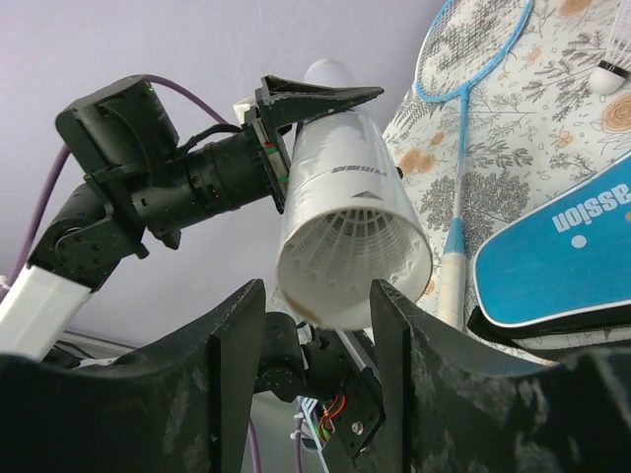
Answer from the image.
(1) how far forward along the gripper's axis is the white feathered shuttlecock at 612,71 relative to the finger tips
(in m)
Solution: Around 0.25 m
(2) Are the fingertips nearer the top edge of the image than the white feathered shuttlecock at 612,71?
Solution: No
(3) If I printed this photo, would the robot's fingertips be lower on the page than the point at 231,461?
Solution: No
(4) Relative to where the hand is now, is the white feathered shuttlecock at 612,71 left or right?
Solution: Right
